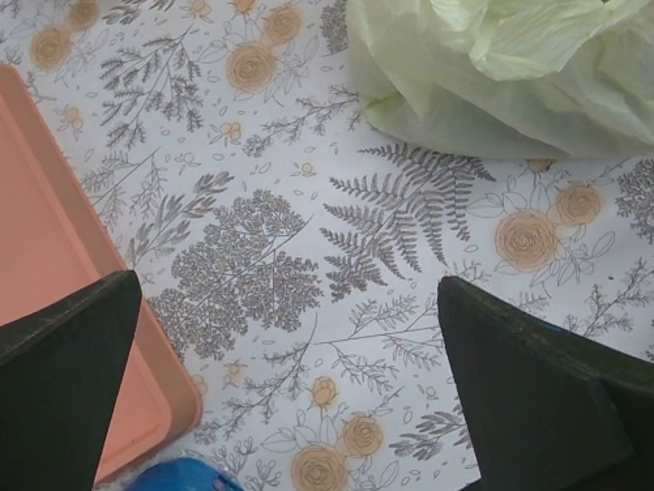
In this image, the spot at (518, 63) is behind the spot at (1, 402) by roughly 0.128 meters.
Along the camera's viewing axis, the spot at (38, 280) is 0.385 meters out.
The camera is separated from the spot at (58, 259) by 0.384 meters.
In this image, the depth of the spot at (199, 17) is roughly 0.397 meters.
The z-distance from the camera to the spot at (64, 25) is 0.413 meters.
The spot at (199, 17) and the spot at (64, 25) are 0.123 meters apart.
